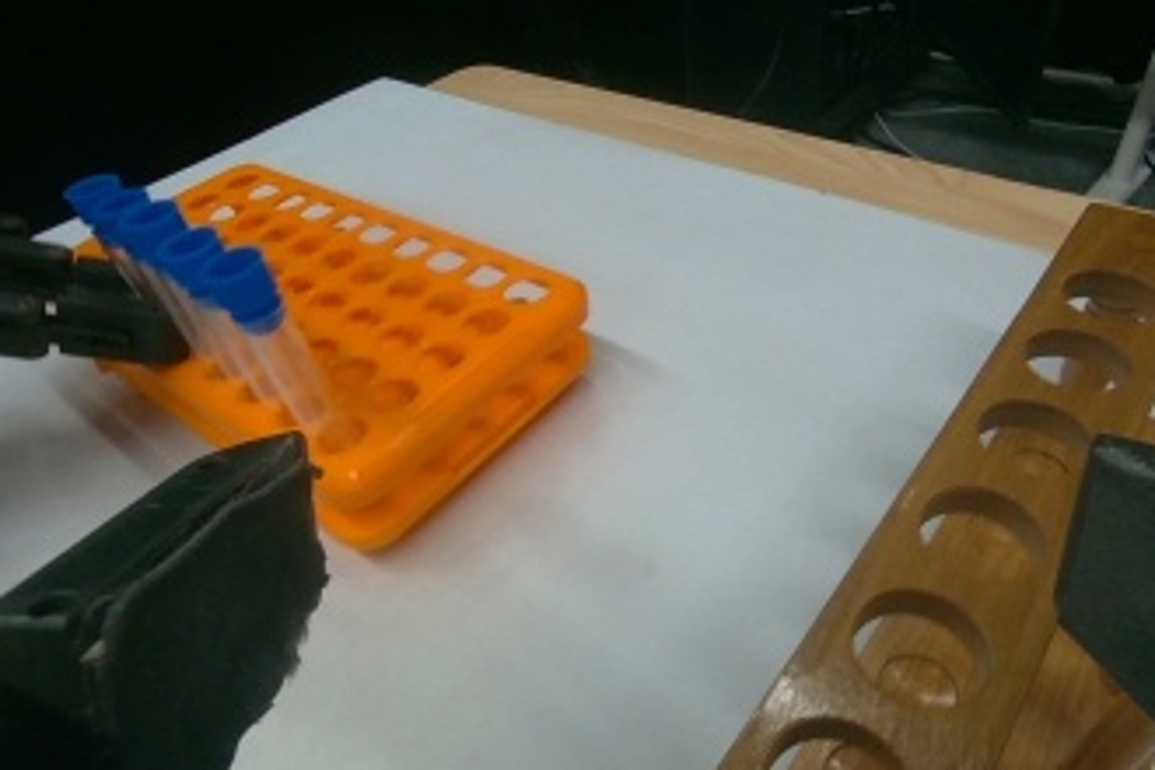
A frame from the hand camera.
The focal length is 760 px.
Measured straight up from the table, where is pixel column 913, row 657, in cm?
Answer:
1.6 cm
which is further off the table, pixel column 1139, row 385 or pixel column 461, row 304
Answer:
pixel column 1139, row 385
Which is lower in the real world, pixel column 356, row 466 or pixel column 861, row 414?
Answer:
pixel column 861, row 414
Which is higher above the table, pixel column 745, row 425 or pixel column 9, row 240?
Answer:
pixel column 9, row 240
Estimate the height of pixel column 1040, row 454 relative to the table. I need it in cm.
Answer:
7.7 cm
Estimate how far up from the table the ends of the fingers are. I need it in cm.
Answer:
12.7 cm
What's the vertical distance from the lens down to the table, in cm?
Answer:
21.0 cm
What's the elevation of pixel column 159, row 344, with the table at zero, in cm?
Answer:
6.3 cm
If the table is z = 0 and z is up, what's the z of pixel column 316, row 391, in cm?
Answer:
6.9 cm
